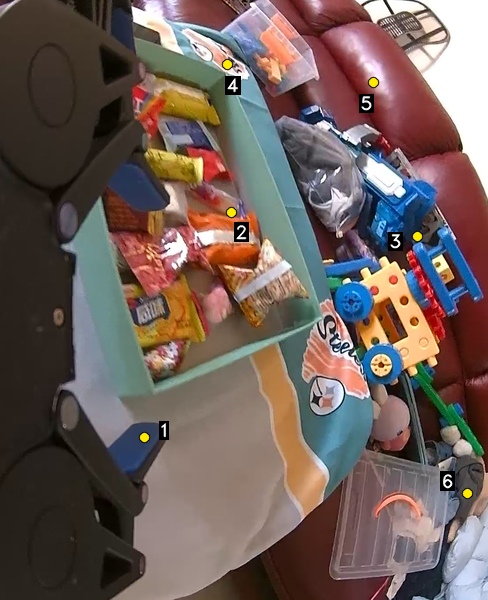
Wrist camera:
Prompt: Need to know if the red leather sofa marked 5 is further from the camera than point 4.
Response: yes

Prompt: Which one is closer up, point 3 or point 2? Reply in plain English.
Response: Point 2, by the look of it.

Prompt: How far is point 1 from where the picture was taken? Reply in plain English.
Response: It's roughly 107 mm from the lens.

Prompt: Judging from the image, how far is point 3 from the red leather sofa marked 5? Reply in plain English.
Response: They're about 601 mm apart.

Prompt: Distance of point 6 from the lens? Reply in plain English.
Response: Its depth is about 622 mm.

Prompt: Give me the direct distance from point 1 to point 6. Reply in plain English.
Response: Approximately 950 mm.

